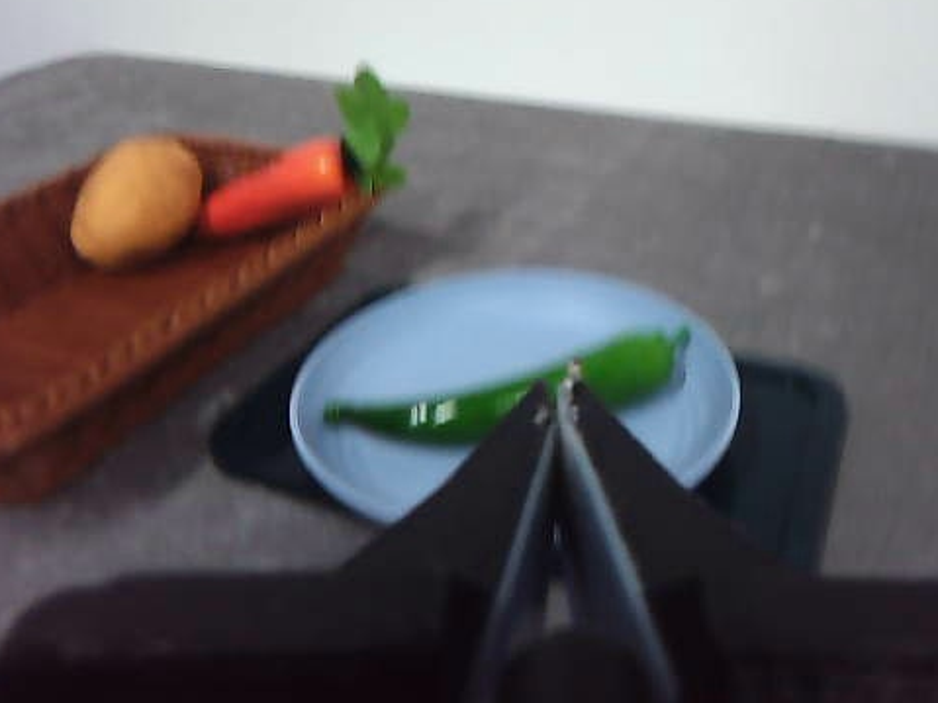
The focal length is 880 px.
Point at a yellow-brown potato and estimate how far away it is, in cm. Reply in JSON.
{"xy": [140, 196], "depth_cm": 50.0}
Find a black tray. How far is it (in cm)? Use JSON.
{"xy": [774, 476], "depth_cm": 38.0}
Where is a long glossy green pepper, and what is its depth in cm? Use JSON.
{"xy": [631, 365], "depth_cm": 40.4}
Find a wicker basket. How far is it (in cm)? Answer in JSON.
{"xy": [47, 353], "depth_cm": 46.0}
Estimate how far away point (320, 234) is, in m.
0.466
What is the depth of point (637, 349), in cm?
40.8
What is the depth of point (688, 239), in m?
0.581
